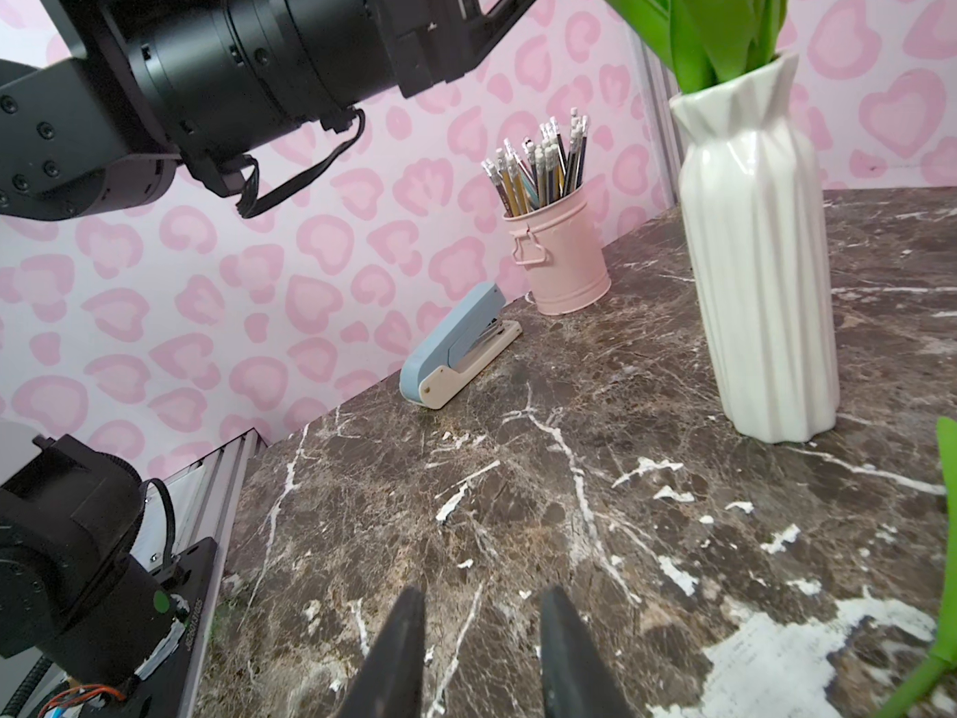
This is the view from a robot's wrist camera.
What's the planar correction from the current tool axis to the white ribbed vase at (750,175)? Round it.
12cm to the right, 6cm up
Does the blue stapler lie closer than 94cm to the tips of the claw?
yep
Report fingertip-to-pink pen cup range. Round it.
~43cm
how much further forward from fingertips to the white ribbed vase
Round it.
~15cm
